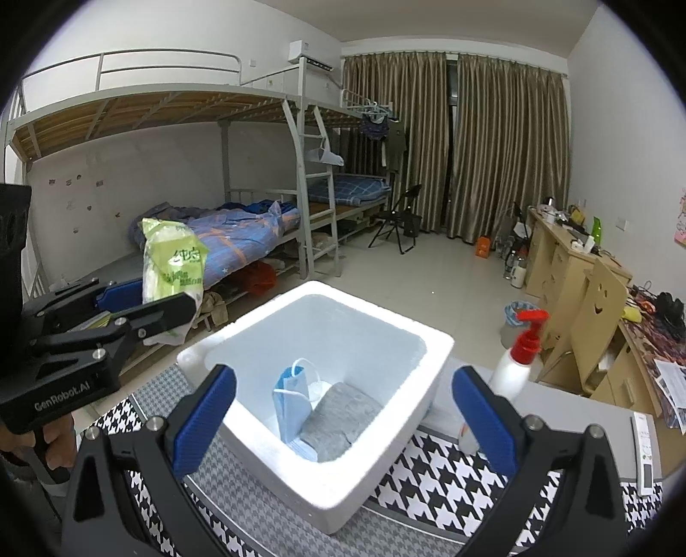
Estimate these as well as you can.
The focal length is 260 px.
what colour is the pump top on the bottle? the pump top is red.
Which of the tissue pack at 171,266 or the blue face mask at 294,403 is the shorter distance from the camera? the tissue pack
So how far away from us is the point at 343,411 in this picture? ~27 cm
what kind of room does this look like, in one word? dormitory
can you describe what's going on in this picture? a gripper is reaching toward a white foam box that has a few soft items inside, set on a patterned cloth. another gripper on the left is near a green and white plastic pack. behind them are metal bunk beds, long curtains and wooden desks along the right wall.
